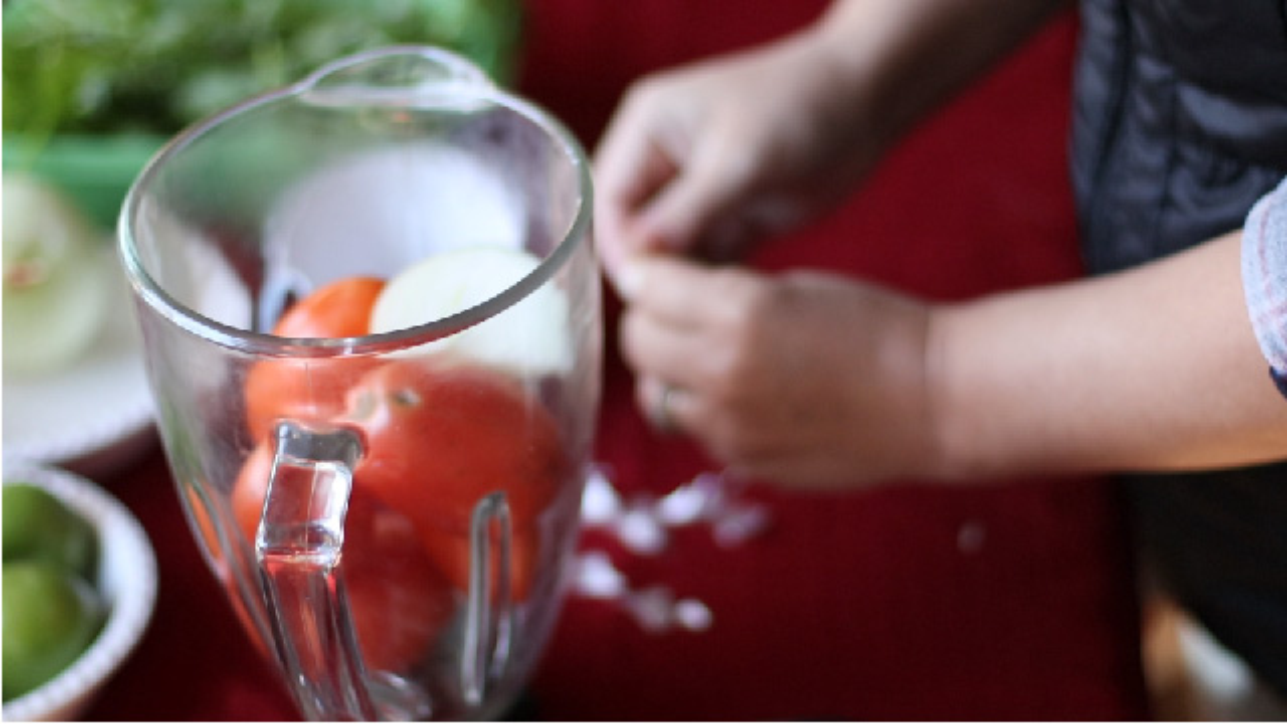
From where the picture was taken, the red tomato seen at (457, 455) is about 560 mm away.
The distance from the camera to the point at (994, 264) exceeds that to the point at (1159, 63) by 142 mm.
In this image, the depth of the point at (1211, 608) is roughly 728 mm.
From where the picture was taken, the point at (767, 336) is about 700 mm away.
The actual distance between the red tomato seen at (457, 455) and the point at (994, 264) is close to 351 mm.
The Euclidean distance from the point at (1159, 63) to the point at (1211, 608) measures 206 mm.
